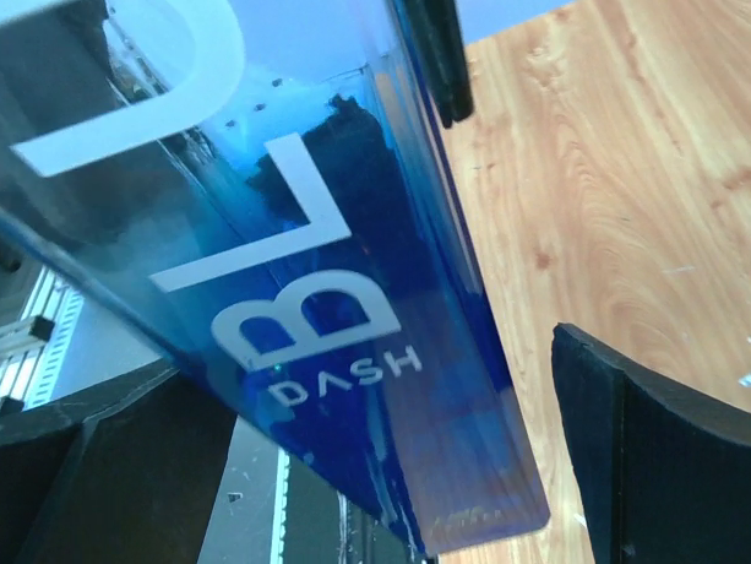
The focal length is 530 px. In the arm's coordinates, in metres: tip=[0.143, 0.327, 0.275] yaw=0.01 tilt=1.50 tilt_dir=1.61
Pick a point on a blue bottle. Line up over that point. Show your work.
Blue bottle: pixel (174, 123)
Going straight down, the gripper lands at: (548, 514)
Error right in the picture ≈ 0.012 m (as if seen from straight overhead; perspective puts the point's pixel left of the landing spot)
Error up in the picture ≈ -0.024 m (as if seen from straight overhead; perspective puts the point's pixel above the landing spot)
Picture right, in the arm's axes = (cos(yaw), sin(yaw)) = (cos(0.01), sin(0.01)) = (1.000, 0.010)
Picture up, in the arm's axes = (-sin(yaw), cos(yaw)) = (-0.010, 1.000)
Move = error right · picture right + error up · picture up = 0.012 · (1.000, 0.010) + (-0.024) · (-0.010, 1.000) = (0.012, -0.024) m
New position = tip + move = (0.143, 0.327) + (0.012, -0.024) = (0.155, 0.303) m
Distance to move = √(0.012² + (-0.024)²) = 0.027 m
Lined up before moving (within 0.02 m)? 0.027 ≥ 0.02, so no
